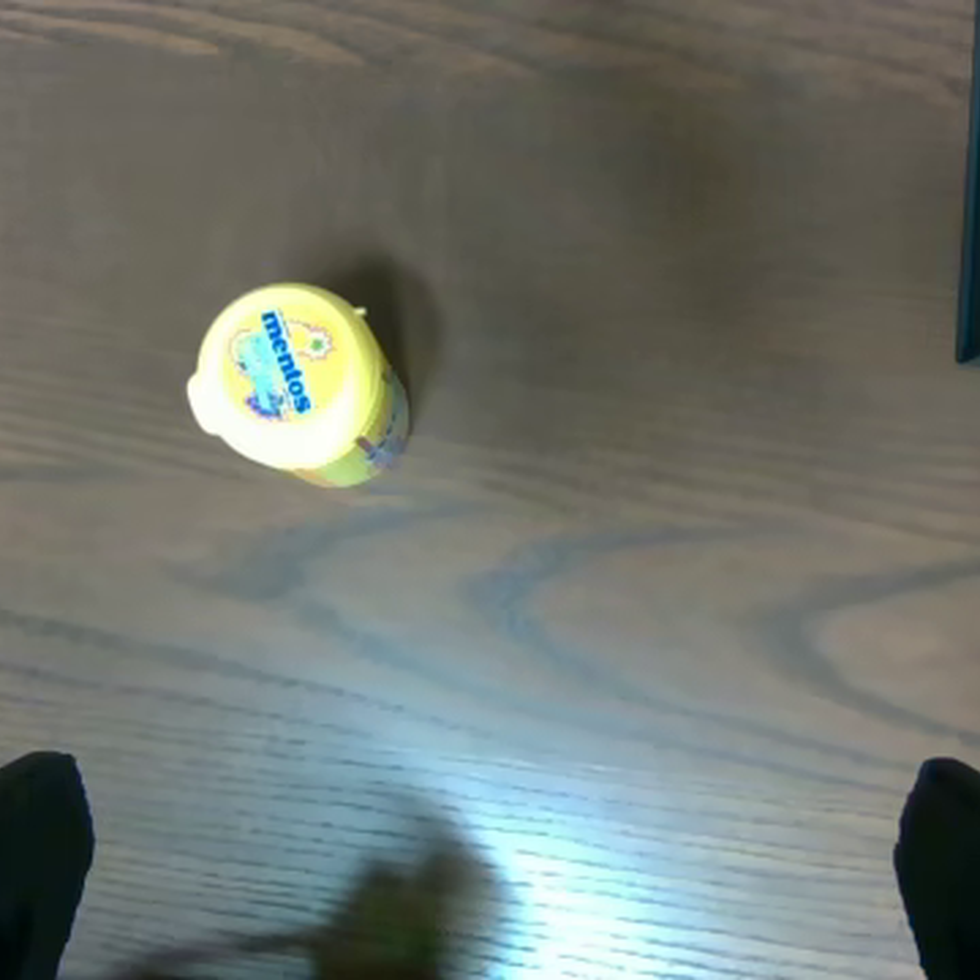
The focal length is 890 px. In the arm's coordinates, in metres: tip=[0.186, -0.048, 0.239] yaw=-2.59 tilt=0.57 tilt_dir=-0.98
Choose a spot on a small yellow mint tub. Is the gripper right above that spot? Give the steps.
Small yellow mint tub: at (300, 387)
Going straight down, the gripper lands at: (497, 650)
Error right in the picture ≈ -0.058 m
Error up in the picture ≈ 0.081 m
Picture right, in the arm's axes = (cos(yaw), sin(yaw)) = (cos(-2.59), sin(-2.59)) = (-0.852, -0.524)
Picture up, in the arm's axes = (-sin(yaw), cos(yaw)) = (0.524, -0.852)
Move = error right × picture right + error up × picture up = -0.058 × (-0.852, -0.524) + 0.081 × (0.524, -0.852) = (0.092, -0.039) m
New position = tip + move = (0.186, -0.048) + (0.092, -0.039) = (0.278, -0.087) m
Length of the move = √(0.092² + (-0.039)²) = 0.100 m
Lined up (within 0.02 m)? 0.100 ≥ 0.02, so no
